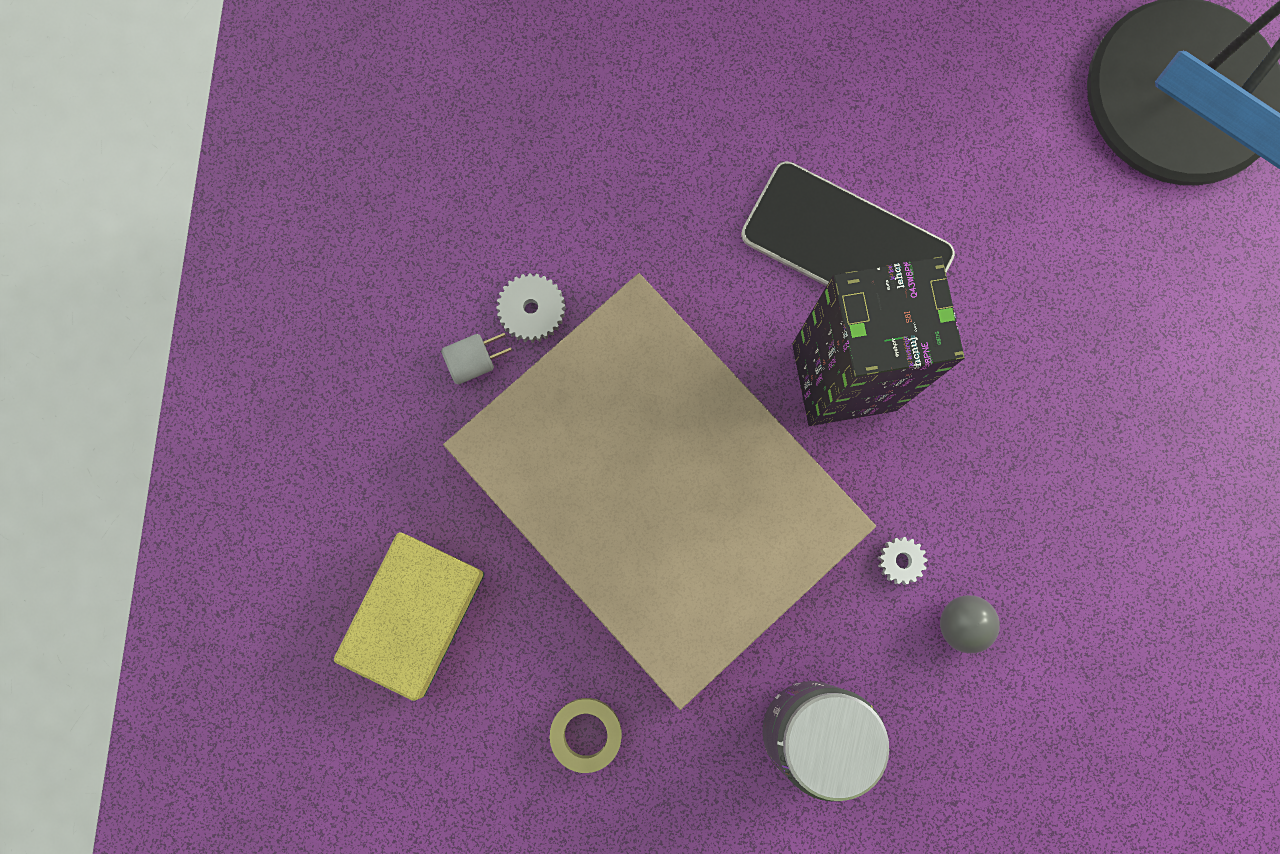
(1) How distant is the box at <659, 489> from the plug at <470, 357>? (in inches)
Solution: About 7.0 in.
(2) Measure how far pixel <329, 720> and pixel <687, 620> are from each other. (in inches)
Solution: About 11.0 in.
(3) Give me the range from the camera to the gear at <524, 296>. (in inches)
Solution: About 37.3 in.
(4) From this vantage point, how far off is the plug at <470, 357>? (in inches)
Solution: About 36.7 in.
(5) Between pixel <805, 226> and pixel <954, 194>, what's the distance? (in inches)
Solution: About 4.9 in.
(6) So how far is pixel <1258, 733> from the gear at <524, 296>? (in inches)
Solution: About 25.4 in.
